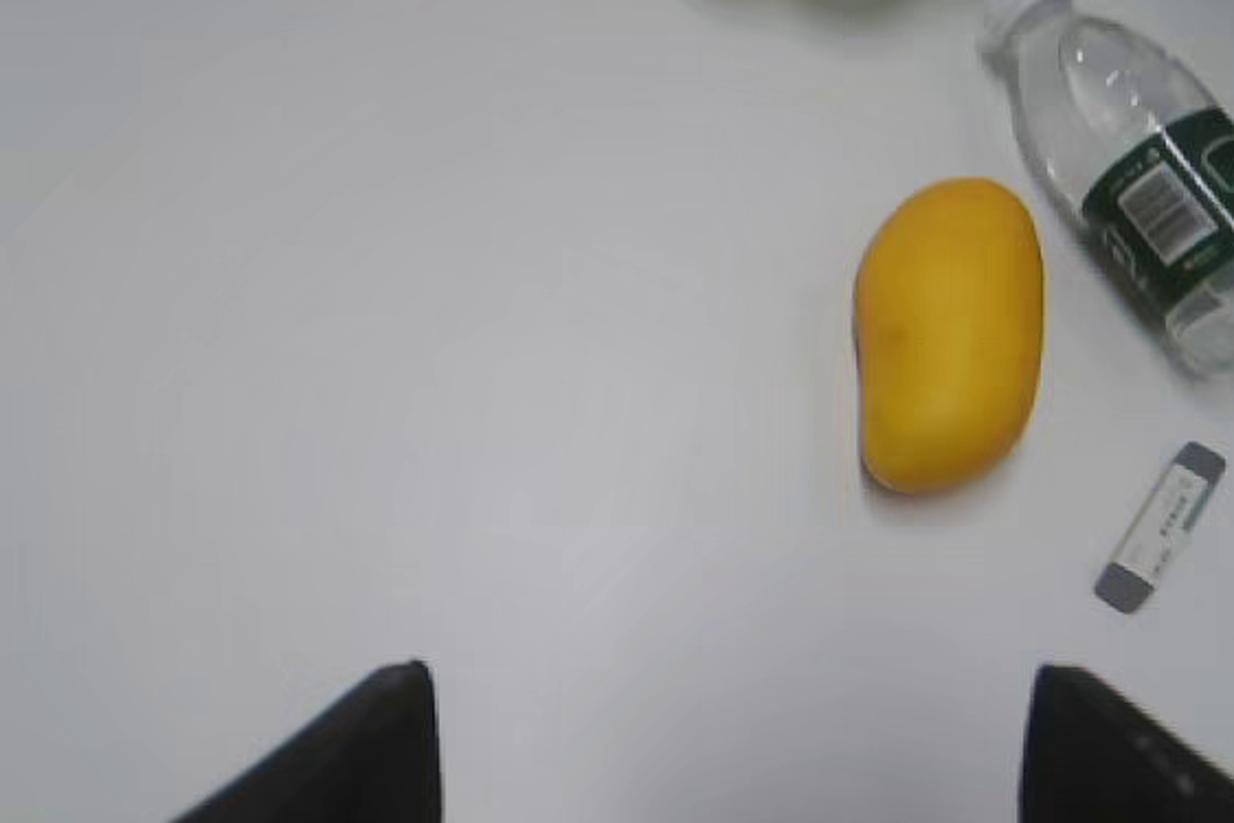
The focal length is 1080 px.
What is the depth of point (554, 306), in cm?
41.4
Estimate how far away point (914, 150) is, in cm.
43.9
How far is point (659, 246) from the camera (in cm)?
42.3
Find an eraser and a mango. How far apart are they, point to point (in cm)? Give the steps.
Eraser: at (1158, 527), depth ≈ 37.3 cm
Mango: at (951, 334), depth ≈ 35.2 cm
Gap across the image ≈ 9.9 cm
Depth gap = 37.3 - 35.2 = 2.1 cm
Total distance = sqrt(gap across the image^2 + depth gap^2) = sqrt(9.9^2 + 2.1^2) = 10.1 cm
